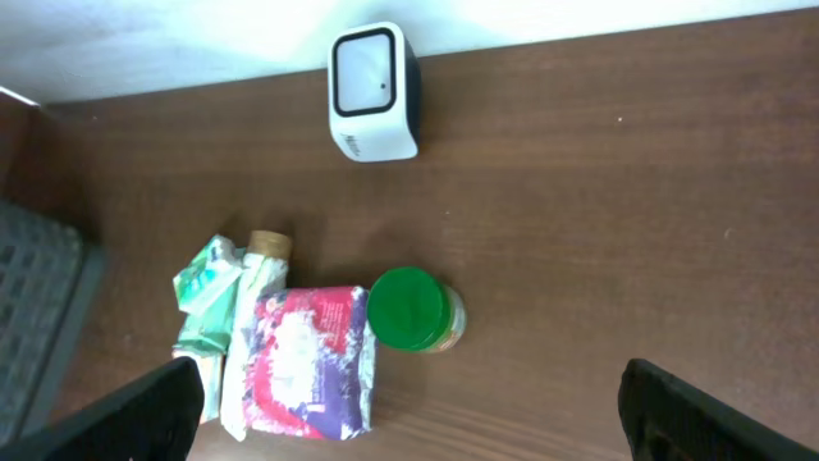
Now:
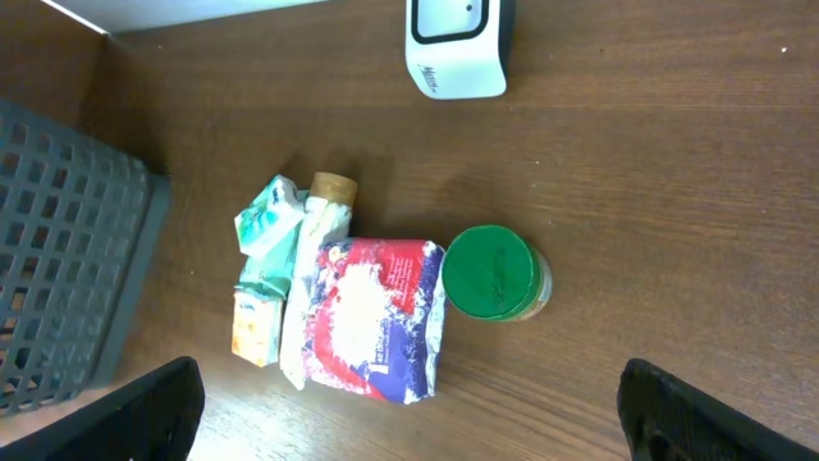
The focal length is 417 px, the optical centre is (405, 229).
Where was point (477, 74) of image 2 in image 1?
[392, 141]
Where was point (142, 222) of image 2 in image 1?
[73, 289]
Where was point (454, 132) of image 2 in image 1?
[377, 190]
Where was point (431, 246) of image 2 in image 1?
[359, 290]
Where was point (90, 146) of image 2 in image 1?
[19, 216]
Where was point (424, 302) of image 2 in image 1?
[354, 342]
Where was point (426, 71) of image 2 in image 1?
[349, 139]
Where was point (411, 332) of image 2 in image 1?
[344, 370]
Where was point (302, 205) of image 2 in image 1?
[240, 262]
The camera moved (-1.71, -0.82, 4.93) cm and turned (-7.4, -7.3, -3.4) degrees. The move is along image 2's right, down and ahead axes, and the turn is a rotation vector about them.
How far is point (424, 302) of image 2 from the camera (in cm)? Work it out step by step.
Match in image 1: (354, 342)
Lens distortion: small
Without the rotation = (354, 342) rotated by (7.4, 7.3, 3.4) degrees = (403, 284)
Disparity in x = 403 - 424 = -21 px
Pixels from centre = 403 - 405 = -2 px
Depth = (focal length × move right - pixels from centre × move ahead) / disparity = (417 × (-1.71) - (-2) × 4.93) / (-21) = (-713.07 - (-9.86)) / (-21) = -703.21 / (-21) = 33.5 cm
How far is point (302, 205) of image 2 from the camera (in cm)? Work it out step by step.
Match in image 1: (240, 262)
Lens distortion: small
Without the rotation = (240, 262) rotated by (7.4, 7.3, 3.4) degrees = (299, 200)
Disparity in y = 200 - 205 = -5 px, too small to triangulate
Depth by eye ≈ 41.9 cm
